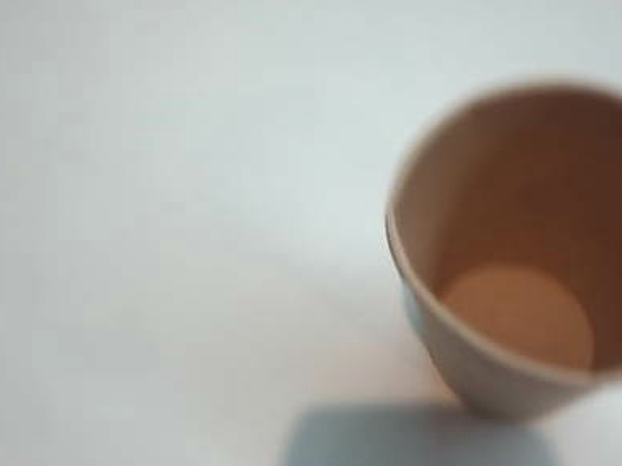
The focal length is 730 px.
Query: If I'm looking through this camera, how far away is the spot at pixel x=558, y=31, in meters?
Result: 0.304
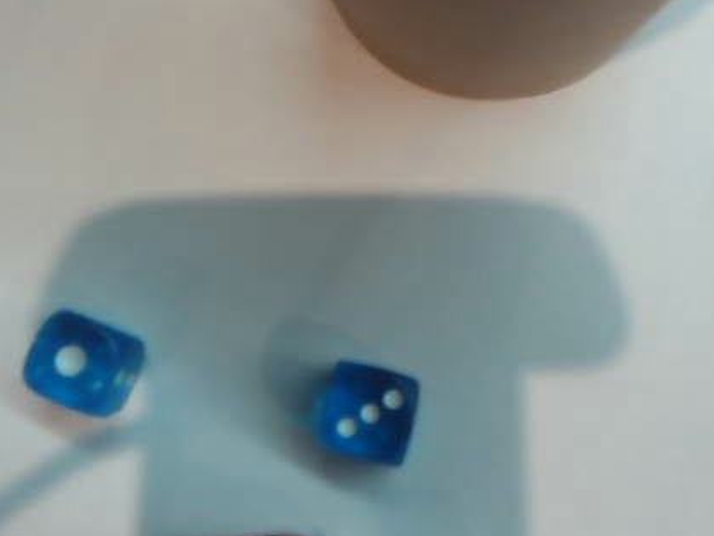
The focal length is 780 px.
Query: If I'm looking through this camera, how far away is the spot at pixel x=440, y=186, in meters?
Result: 0.118
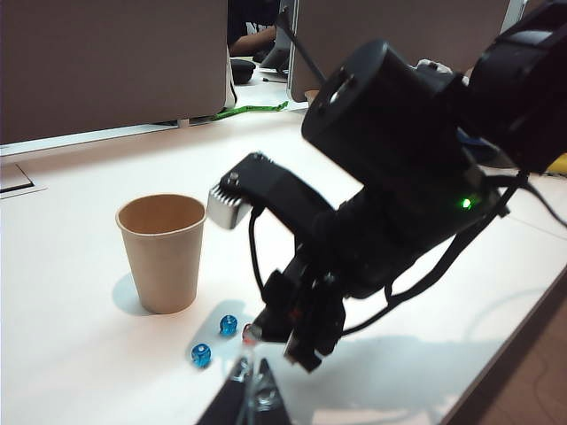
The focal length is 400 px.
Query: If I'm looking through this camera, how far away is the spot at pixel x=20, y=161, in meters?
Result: 0.637
